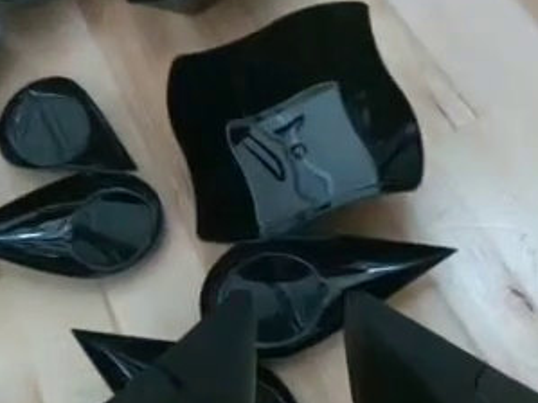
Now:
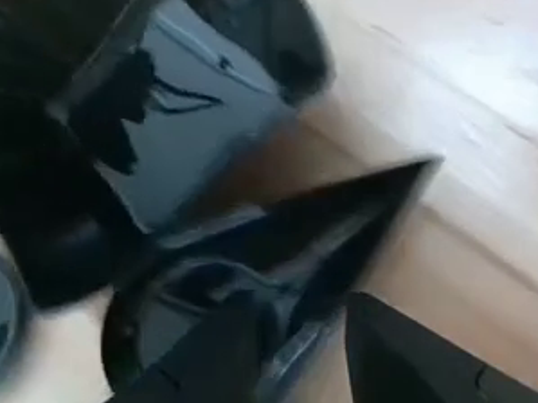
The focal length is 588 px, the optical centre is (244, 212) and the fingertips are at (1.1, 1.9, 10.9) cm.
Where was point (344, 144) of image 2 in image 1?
[400, 225]
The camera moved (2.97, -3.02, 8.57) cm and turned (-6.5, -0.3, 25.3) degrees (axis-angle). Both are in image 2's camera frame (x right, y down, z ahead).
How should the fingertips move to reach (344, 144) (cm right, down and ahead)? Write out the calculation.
In image 1: (400, 225)
Lens distortion: small
With the camera's turn undone = (400, 225) rotated by (6.5, 0.3, -25.3) degrees = (381, 91)
Disparity in y = 91 − 144 = -53 px
Pixels from centre = 91 − 212 = -121 px
Depth = (focal length × move down − pixels from centre × move ahead) ÷ disparity = (588 × (-3.02) − (-121) × 8.57) ÷ (-53) = (-1775.76 − (-1036.97)) ÷ (-53) = -738.79 ÷ (-53) = 13.9 cm
Right of the camera = (x − centre x) × depth ÷ focal length = (344 − 244) × 13.9 ÷ 588 = 2.4 cm
Down from the camera = (y − centre y) × depth ÷ focal length = (144 − 212) × 13.9 ÷ 588 = -1.6 cm
From the fingertips = (right, down, depth) − fingertips = (2.4, -1.6, 13.9) − (1.1, 1.9, 10.9) = (1.3, -3.5, 3.0) cm
Would the fingertips close on that exact spot? no
